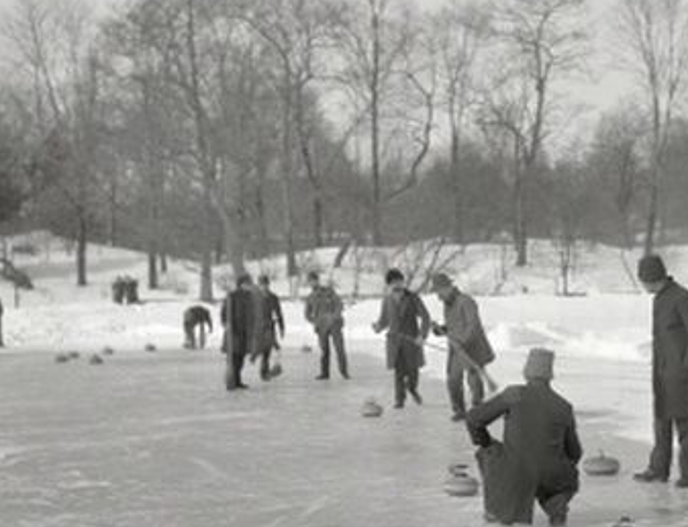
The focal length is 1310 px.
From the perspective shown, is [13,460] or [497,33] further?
[497,33]

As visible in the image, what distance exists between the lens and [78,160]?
974 cm

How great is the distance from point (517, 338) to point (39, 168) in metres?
16.3

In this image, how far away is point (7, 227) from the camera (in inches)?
365

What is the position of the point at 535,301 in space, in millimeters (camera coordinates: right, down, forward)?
(3647, 710, 24796)

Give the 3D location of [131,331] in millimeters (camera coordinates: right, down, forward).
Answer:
(-4984, 1637, 31687)

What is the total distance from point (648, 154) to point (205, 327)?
395 inches

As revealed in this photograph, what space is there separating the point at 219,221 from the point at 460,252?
5.38 m

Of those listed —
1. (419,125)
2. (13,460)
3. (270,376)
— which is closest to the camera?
(13,460)

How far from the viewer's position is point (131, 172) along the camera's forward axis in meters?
14.1

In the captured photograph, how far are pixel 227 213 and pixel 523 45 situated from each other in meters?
5.56

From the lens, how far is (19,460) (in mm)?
11286

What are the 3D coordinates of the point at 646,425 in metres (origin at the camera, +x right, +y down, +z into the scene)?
(3.00, 1.61, 12.79)

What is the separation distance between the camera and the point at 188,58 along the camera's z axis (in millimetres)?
12703

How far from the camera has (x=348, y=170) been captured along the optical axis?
657 inches

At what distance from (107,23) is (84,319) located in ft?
69.5

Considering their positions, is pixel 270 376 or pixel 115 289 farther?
pixel 115 289

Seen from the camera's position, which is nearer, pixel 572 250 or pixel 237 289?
pixel 237 289

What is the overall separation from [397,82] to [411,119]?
1.45 meters

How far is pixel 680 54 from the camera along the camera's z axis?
69.1 ft

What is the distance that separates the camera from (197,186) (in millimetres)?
20307

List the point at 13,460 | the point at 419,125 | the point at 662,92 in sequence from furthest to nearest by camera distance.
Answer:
the point at 662,92 → the point at 419,125 → the point at 13,460

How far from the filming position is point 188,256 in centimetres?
3022
